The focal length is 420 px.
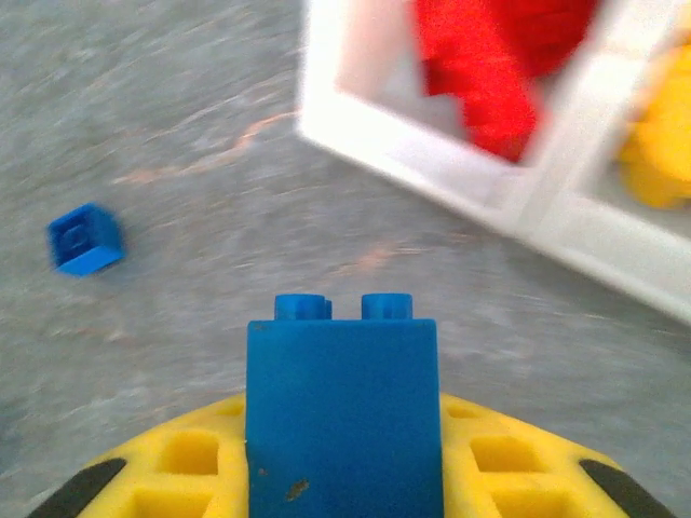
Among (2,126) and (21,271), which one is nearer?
(21,271)

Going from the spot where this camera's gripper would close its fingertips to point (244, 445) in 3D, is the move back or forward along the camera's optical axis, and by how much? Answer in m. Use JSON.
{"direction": "back", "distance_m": 0.024}

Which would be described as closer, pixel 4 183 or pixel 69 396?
pixel 69 396

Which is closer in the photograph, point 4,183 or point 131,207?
point 131,207

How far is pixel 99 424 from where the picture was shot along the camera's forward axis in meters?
0.23

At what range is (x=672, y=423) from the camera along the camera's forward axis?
17.5 centimetres

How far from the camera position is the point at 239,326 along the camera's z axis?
0.23 m

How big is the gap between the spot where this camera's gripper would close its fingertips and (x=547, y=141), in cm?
12.1

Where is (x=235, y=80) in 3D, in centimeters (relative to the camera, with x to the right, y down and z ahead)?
(-7.5, -11.5, 27.5)

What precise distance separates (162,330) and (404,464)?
210 millimetres

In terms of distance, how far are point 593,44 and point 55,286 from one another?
1.020 feet

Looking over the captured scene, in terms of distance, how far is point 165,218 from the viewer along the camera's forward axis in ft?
0.85

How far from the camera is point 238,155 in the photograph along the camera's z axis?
26.0 centimetres

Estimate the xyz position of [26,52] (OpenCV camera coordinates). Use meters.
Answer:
(-0.256, -0.161, 0.332)

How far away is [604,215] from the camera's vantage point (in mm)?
157

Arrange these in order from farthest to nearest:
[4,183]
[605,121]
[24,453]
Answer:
[4,183] → [24,453] → [605,121]

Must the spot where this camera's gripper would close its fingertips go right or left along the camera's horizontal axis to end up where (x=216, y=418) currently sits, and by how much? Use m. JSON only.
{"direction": "left", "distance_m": 0.025}

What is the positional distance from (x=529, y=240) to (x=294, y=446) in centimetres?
14.4

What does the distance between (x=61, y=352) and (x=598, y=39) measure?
311mm

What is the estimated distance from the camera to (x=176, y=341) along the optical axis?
237 millimetres

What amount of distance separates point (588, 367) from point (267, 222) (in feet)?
0.58

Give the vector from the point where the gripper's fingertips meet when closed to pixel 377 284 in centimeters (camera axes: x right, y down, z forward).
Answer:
(1.4, -2.0, 12.6)

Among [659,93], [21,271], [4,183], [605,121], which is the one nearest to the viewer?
[605,121]

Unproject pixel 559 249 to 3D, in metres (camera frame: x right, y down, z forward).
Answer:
(0.085, -0.002, 0.171)

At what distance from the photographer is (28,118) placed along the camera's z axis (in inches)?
12.29

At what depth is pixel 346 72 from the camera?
0.682 ft

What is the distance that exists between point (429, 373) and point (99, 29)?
1.235 feet
